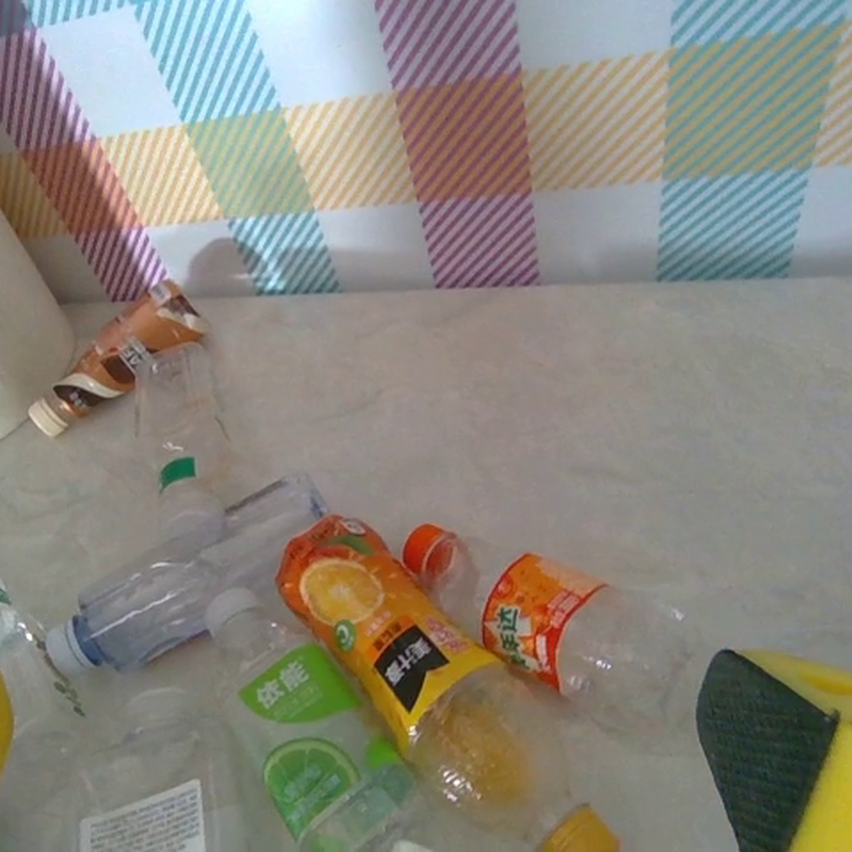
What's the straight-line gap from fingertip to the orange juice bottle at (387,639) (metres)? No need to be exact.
The fingertips are 0.25 metres from the orange juice bottle at (387,639).

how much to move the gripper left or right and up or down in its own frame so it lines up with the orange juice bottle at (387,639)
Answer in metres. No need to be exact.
The sideways and vertical offset from the gripper's axis to the orange juice bottle at (387,639) is 0.02 metres right and 0.16 metres down.

